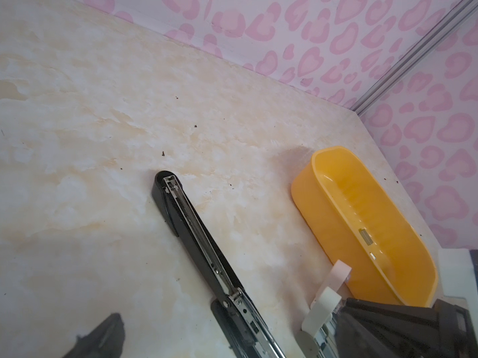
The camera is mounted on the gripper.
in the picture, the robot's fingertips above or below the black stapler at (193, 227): below
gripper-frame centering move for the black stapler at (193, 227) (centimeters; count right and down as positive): -3, 4
